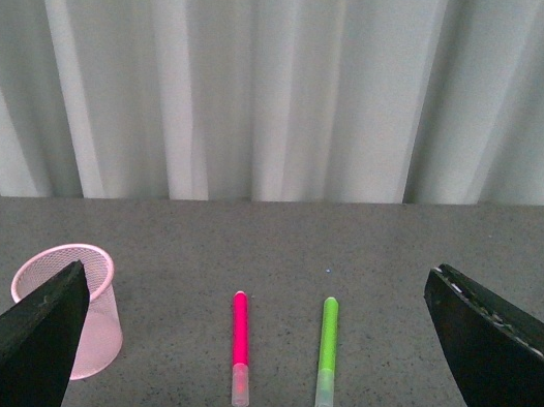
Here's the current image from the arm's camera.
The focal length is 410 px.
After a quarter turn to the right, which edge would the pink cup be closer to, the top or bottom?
top
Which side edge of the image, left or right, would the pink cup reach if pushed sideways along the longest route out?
right
